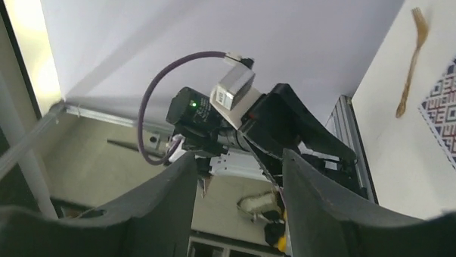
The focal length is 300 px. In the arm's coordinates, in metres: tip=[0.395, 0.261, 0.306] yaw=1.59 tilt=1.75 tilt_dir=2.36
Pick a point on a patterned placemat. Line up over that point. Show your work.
Patterned placemat: pixel (452, 108)
Going straight down, the gripper lands: right of the image
Offset right in the image ~ 0.087 m (measured parallel to the ground, though from here the point appears left of the landing spot)
Offset up in the image ~ 0.273 m
Image right, in the arm's axes = (cos(yaw), sin(yaw)) = (cos(1.59), sin(1.59)) = (-0.019, 1.000)
Image up, in the arm's axes = (-sin(yaw), cos(yaw)) = (-1.000, -0.019)
Move = offset right * image right + offset up * image up = 0.087 * (-0.019, 1.000) + 0.273 * (-1.000, -0.019) = (-0.275, 0.082) m
New position = tip + move = (0.395, 0.261) + (-0.275, 0.082) = (0.120, 0.343) m
Distance to move = sqrt((-0.275)**2 + 0.082**2) = 0.287 m
Already lined up (within 0.02 m)? 0.287 >= 0.02, so no
